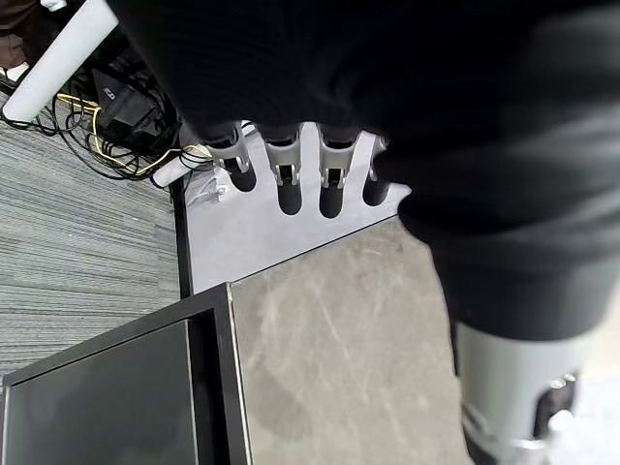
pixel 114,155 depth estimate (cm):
87
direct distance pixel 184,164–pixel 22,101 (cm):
37
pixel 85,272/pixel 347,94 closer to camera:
pixel 347,94
